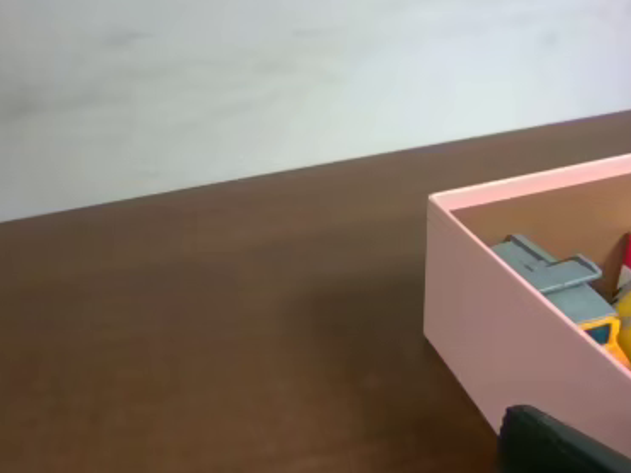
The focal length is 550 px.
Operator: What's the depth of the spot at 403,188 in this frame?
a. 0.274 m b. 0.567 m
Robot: b.
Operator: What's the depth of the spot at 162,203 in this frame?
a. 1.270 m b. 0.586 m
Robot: b.
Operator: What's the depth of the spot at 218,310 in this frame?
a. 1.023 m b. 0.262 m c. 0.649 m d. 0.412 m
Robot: d.
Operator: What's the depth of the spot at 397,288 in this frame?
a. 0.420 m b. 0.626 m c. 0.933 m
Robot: a.
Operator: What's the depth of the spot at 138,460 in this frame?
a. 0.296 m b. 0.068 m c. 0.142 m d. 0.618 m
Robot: a.
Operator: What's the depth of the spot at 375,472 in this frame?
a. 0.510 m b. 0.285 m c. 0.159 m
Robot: b.
